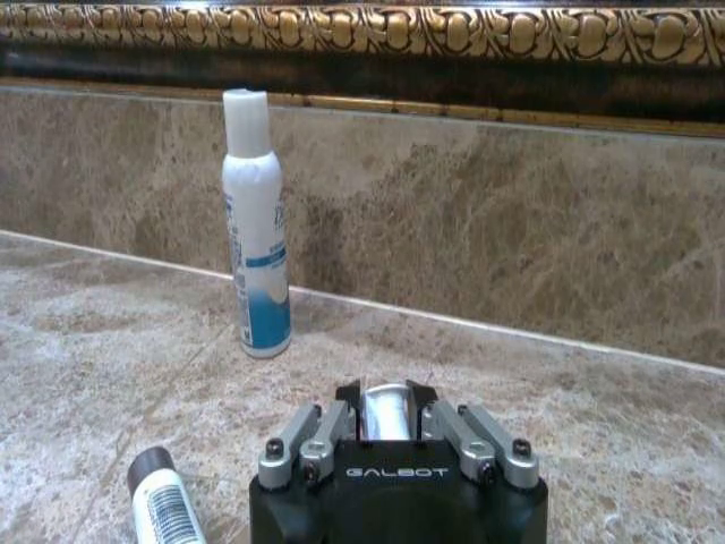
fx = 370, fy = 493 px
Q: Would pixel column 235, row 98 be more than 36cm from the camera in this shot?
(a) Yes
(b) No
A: (b)
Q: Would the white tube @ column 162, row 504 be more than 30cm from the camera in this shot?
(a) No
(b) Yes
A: (a)
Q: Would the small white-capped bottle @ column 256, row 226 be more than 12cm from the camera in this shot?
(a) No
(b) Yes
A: (b)
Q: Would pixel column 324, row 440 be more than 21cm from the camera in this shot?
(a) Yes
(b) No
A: (b)
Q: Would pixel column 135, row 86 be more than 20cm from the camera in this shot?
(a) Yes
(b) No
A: (a)
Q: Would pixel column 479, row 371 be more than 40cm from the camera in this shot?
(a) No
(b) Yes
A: (a)
